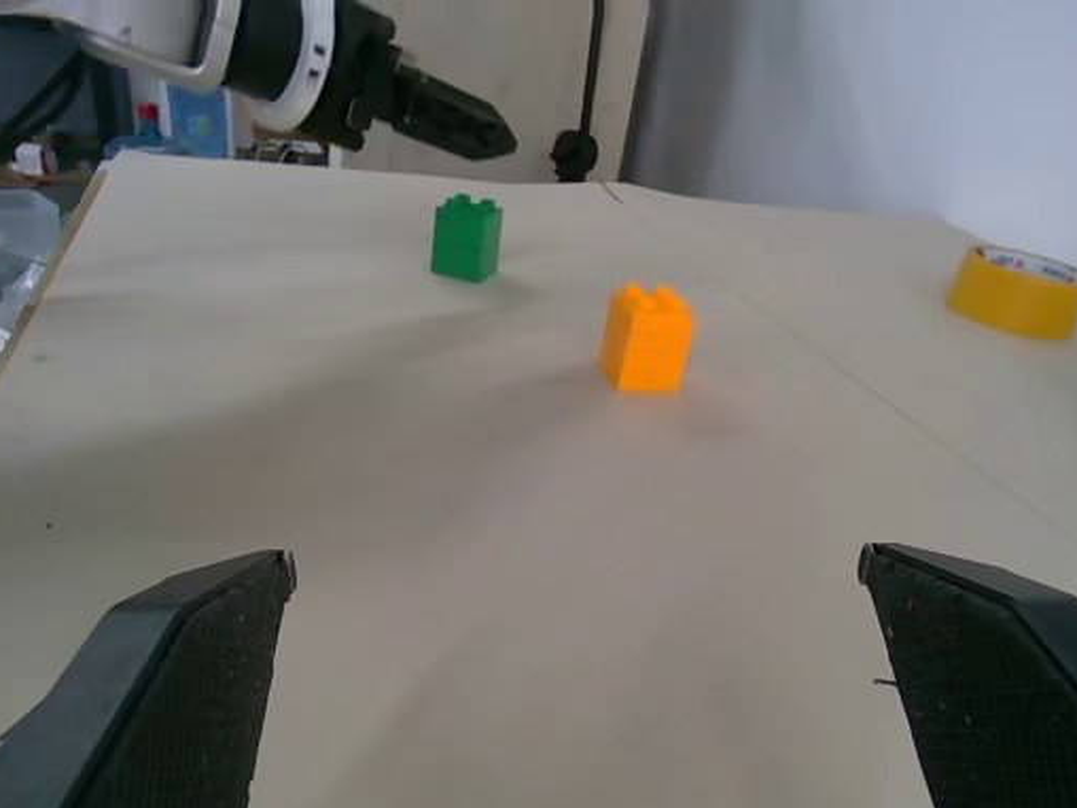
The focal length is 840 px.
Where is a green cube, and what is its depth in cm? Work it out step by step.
Location: (467, 227)
Edges: (463, 278), (470, 198)
Size in the image = sqrt((470 - 463)^2 + (278 - 198)^2) = 80 px
Real size ≈ 4.6 cm
Depth = focal length * real size / size in the image = 840 * 4.6 / 80 = 48.3 cm
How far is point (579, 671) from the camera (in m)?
0.225
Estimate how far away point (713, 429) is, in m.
0.368
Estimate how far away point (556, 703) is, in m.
0.214
